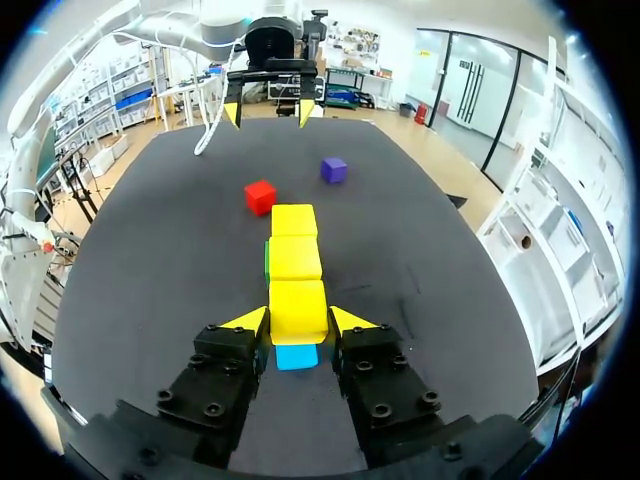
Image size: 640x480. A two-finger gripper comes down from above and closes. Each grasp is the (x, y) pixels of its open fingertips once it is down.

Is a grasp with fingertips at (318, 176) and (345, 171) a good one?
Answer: Yes

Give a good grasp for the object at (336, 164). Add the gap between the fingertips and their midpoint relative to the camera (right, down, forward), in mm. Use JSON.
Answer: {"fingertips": [[317, 177], [347, 171]], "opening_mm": 59, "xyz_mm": [44, -96, 337]}

